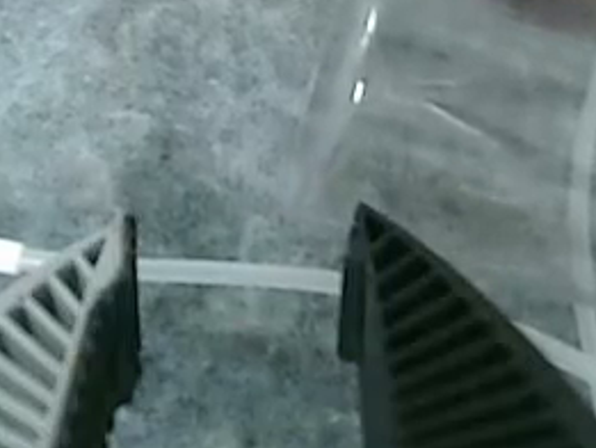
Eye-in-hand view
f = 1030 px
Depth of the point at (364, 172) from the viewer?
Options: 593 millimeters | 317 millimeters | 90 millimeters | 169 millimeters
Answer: 169 millimeters
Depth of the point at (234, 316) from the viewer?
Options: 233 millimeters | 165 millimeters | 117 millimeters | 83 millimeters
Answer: 165 millimeters
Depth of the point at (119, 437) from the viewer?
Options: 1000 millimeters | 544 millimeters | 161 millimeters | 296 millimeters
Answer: 161 millimeters
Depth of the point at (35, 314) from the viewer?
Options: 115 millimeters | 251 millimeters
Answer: 115 millimeters
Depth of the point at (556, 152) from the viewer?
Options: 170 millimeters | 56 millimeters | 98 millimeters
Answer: 170 millimeters
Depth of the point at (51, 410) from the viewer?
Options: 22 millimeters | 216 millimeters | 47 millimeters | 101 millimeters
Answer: 101 millimeters
